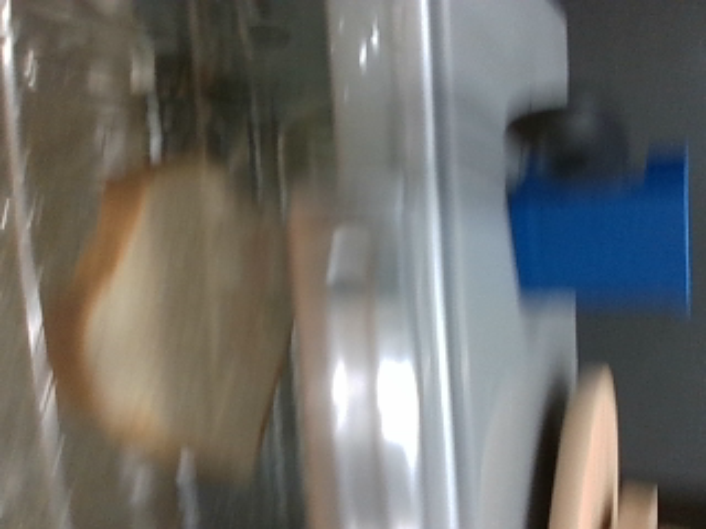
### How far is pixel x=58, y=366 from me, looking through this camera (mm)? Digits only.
196

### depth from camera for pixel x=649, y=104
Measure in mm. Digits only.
445

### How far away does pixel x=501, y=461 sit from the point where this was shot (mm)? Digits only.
201

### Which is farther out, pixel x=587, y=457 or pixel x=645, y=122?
pixel x=645, y=122

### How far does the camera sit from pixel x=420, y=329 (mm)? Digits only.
165

